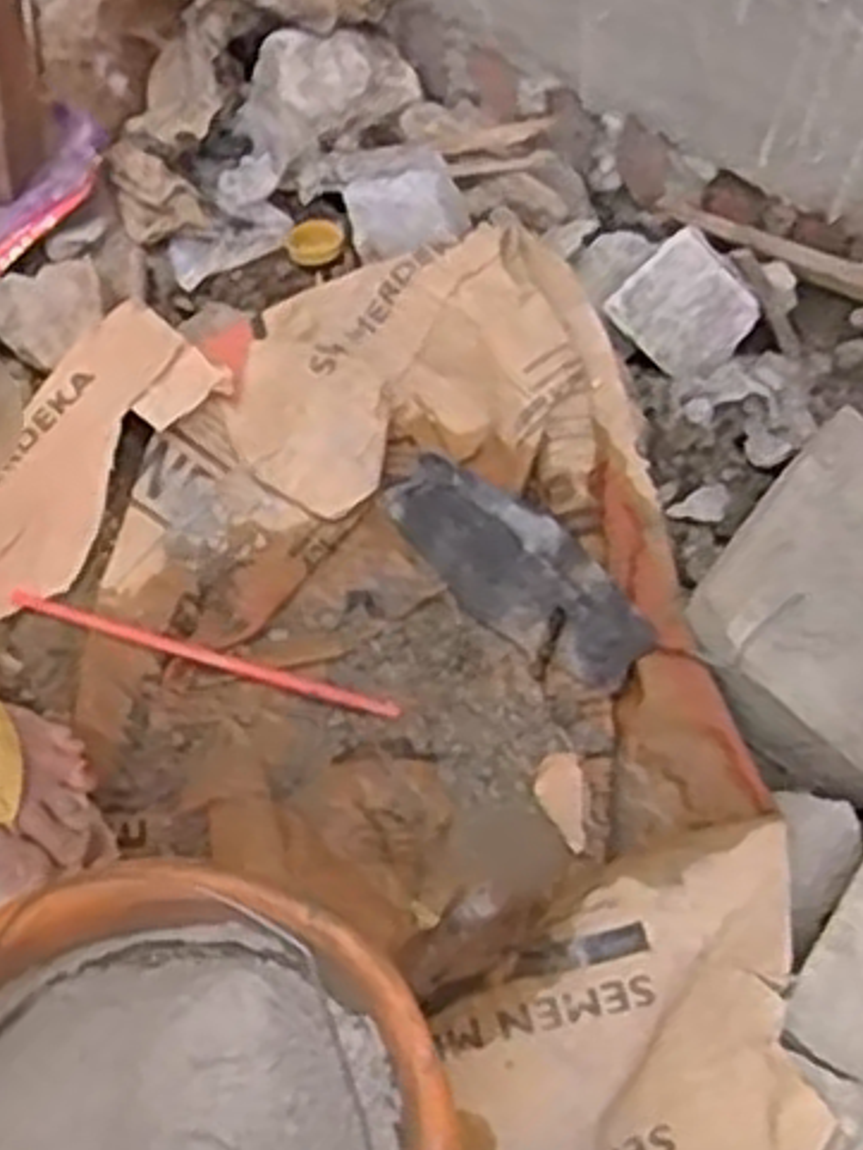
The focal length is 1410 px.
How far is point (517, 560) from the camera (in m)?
0.878
